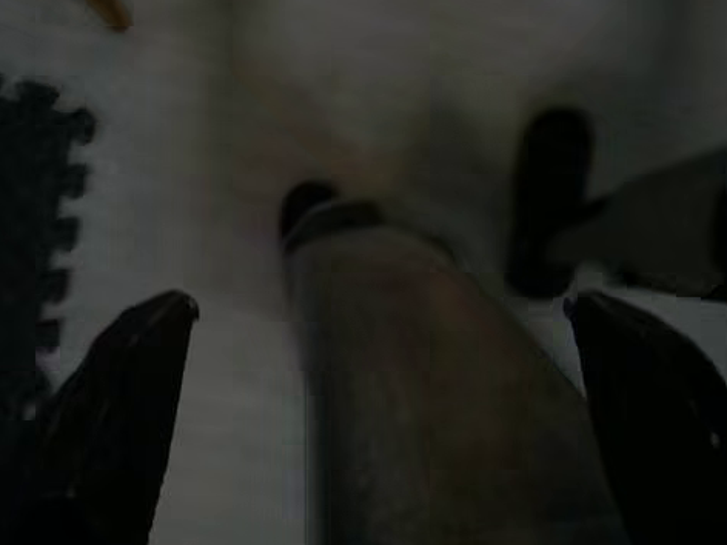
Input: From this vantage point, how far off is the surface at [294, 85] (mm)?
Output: 570 millimeters, roughly.
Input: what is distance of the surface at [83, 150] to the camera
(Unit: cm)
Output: 54.7 centimeters, roughly.
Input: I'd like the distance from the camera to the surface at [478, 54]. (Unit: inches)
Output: About 23.1 inches from the camera.
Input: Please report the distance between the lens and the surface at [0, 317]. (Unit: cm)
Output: Looks like 54.6 centimeters.
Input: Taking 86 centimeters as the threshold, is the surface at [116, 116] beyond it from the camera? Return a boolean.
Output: false
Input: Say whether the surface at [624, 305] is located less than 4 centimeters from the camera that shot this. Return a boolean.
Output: false
